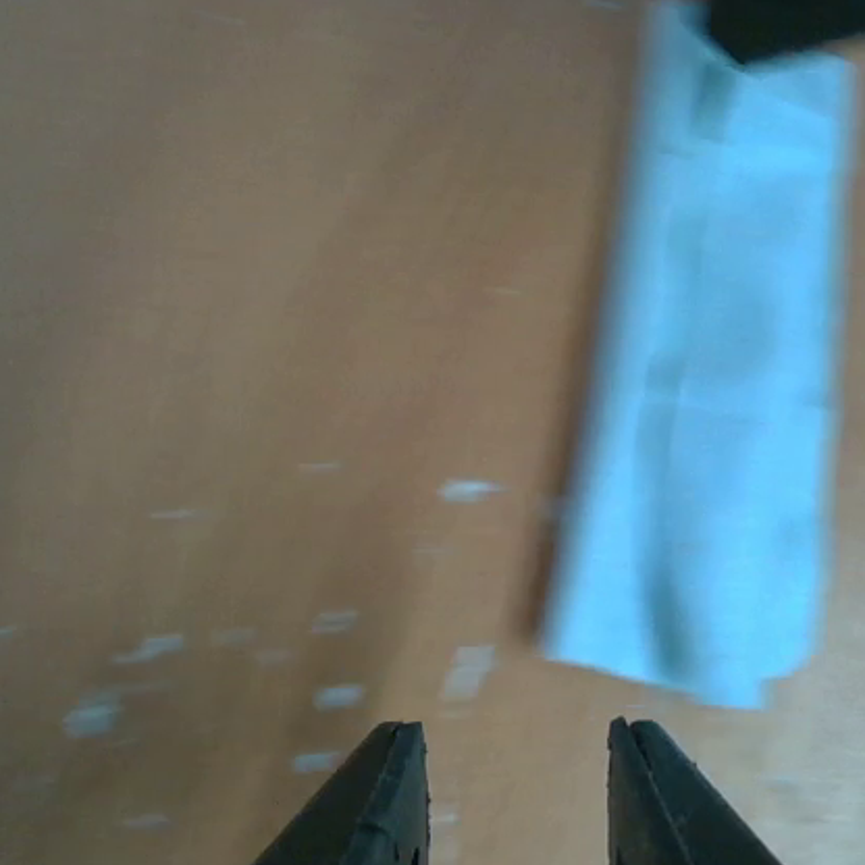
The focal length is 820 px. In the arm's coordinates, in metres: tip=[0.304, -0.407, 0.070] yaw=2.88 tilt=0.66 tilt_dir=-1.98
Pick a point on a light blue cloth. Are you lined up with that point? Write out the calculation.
Light blue cloth: at (689, 587)
Where the gripper would land, going straight down: (482, 728)
Error right in the picture ≈ 0.041 m
Error up in the picture ≈ 0.026 m
Picture right, in the arm's axes = (cos(yaw), sin(yaw)) = (cos(2.88), sin(2.88)) = (-0.966, 0.259)
Picture up, in the arm's axes = (-sin(yaw), cos(yaw)) = (-0.259, -0.966)
Move = error right · picture right + error up · picture up = 0.041 · (-0.966, 0.259) + 0.026 · (-0.259, -0.966) = (-0.046, -0.014) m
Goal = tip + move = (0.304, -0.407) + (-0.046, -0.014) = (0.258, -0.421) m
Length of the move = √((-0.046)² + (-0.014)²) = 0.048 m
Lined up (within 0.02 m)? 0.048 ≥ 0.02, so no
